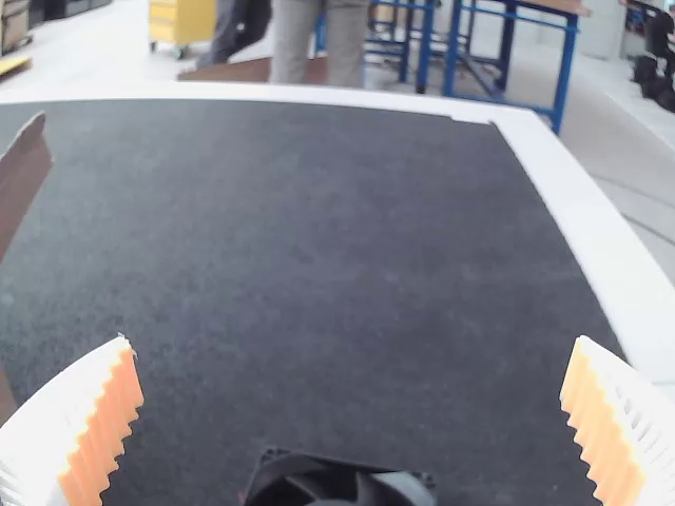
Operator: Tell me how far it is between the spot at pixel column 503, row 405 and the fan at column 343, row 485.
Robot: 14.3 centimetres.
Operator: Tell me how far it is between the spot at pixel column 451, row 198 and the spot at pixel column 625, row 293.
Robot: 23.2 centimetres.
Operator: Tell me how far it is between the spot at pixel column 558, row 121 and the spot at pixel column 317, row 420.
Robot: 322.6 centimetres.
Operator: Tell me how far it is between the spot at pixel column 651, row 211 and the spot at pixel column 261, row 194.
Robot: 275.0 centimetres.
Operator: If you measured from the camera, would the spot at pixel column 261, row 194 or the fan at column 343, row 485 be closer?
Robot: The fan at column 343, row 485.
